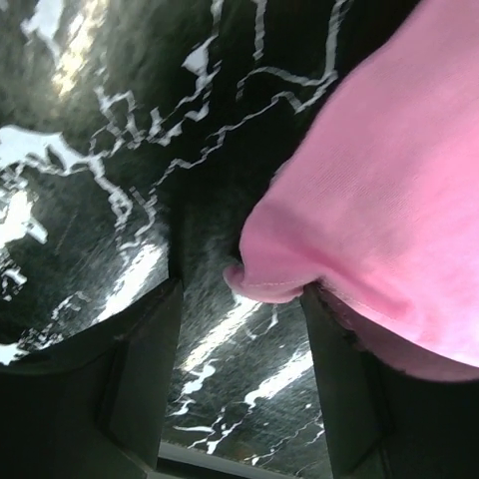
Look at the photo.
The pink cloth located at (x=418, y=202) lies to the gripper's right.
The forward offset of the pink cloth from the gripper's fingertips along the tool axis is 10 mm.
